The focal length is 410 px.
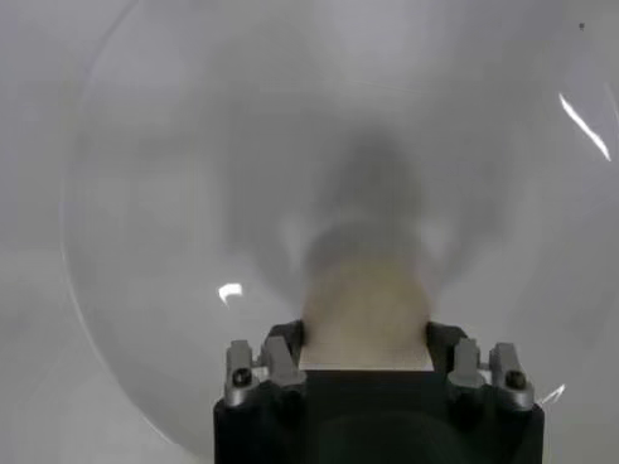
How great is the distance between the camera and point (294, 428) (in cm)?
13.6

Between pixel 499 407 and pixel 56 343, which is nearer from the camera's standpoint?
pixel 499 407

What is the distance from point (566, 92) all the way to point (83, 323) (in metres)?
0.292

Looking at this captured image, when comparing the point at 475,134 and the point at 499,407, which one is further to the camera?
the point at 475,134

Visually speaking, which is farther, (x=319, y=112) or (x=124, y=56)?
(x=319, y=112)

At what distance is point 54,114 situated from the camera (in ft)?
0.780

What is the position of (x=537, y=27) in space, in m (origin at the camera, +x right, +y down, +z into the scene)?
(0.127, -0.114, 0.219)

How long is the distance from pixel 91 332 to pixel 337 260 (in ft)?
0.438

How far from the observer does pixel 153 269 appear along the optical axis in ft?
0.757

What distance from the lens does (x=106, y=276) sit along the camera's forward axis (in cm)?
22.2

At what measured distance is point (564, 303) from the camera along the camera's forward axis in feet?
0.810

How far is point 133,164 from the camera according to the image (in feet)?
0.734

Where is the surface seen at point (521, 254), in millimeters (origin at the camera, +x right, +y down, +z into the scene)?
(133, 14, 248)

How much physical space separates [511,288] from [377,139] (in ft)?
0.412

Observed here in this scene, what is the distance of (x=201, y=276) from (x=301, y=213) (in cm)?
6.7

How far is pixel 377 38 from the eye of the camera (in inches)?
9.05

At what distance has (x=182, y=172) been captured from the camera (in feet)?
0.762

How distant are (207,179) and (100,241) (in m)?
0.063

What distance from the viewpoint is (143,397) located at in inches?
8.75

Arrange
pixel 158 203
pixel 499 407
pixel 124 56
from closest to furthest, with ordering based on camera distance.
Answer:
pixel 499 407, pixel 124 56, pixel 158 203

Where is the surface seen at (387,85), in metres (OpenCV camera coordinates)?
(0.045, -0.085, 0.236)

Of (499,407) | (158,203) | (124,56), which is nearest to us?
(499,407)

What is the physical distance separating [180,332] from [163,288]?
26 millimetres
